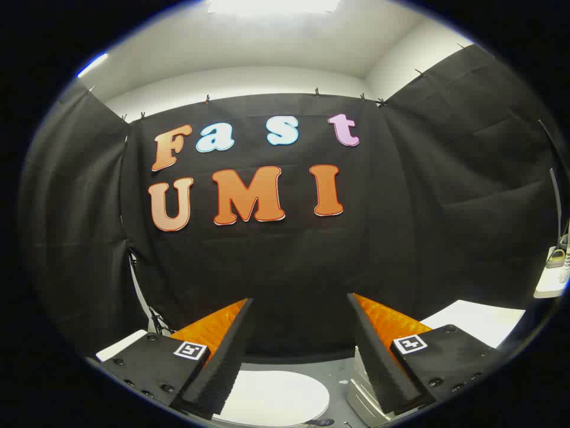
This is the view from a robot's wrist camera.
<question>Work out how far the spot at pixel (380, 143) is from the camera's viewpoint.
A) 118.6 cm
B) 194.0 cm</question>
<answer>A</answer>
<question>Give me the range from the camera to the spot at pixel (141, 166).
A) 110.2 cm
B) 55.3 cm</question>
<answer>A</answer>
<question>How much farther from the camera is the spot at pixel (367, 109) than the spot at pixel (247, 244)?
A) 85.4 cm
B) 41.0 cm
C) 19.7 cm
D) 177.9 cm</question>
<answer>C</answer>
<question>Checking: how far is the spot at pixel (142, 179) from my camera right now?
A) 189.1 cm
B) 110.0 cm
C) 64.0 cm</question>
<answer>B</answer>
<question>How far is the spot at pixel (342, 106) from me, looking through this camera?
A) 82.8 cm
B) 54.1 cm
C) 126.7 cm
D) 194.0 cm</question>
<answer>C</answer>
